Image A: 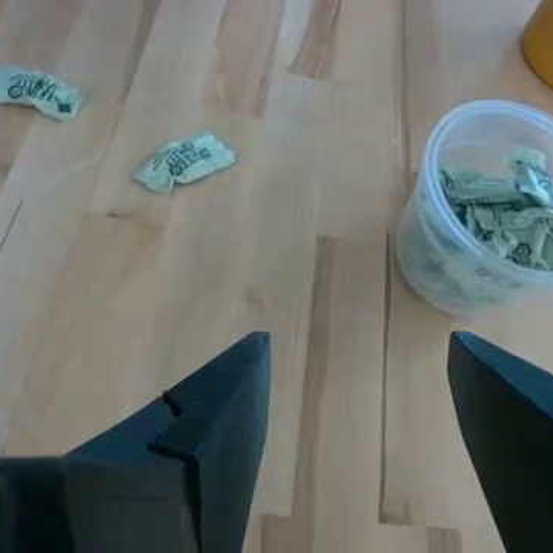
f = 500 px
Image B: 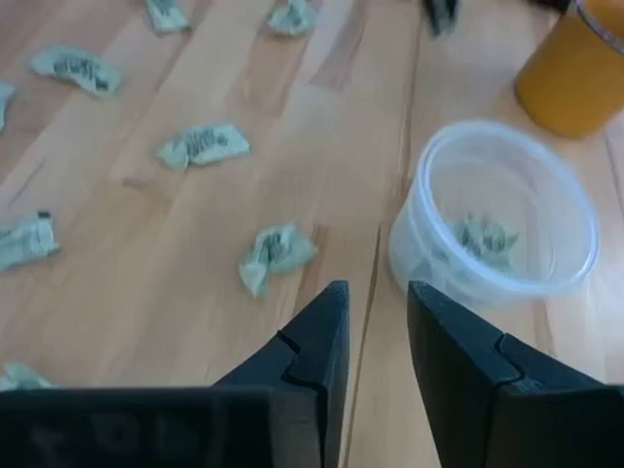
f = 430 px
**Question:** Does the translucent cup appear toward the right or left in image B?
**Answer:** Right.

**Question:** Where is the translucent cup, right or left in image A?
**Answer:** Right.

